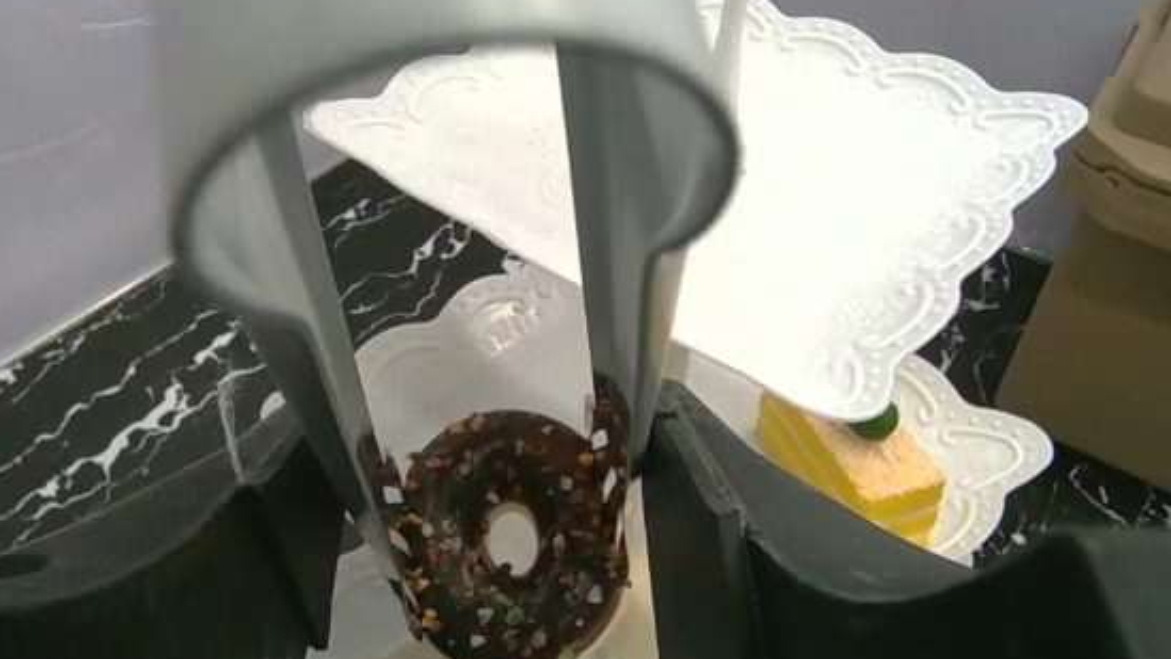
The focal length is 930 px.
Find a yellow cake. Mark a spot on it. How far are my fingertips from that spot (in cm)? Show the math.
Where the fingertips would meet: at (494, 400), depth ≈ 14.9 cm
Yellow cake: at (877, 474), depth ≈ 26.8 cm
Ahead = object depth − fingertip depth = 26.8 − 14.9 = 11.9 cm
Right of the fingertips ≈ 10.5 cm
Down from the fingertips ≈ 3.6 cm
Total distance = √(ahead² + right² + down²) = √(11.9² + 10.5² + 3.6²) = 16.3 cm
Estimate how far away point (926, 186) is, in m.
0.23
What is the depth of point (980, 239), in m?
0.20
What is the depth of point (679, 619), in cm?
10.1
